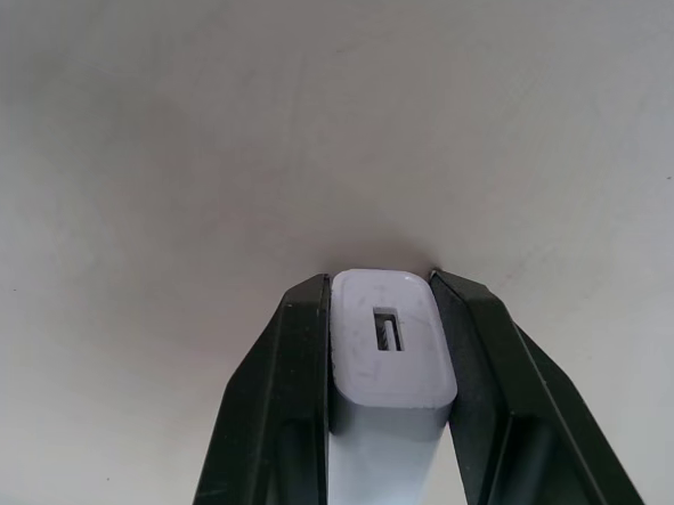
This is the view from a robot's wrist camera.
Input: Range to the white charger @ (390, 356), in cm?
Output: 8.0 cm
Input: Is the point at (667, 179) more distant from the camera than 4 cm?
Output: yes
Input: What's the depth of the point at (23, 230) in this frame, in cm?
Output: 9.5 cm
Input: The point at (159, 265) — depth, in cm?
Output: 9.8 cm
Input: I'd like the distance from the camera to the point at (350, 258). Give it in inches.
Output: 3.9 in
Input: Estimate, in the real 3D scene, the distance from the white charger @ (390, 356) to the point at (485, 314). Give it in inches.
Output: 0.7 in
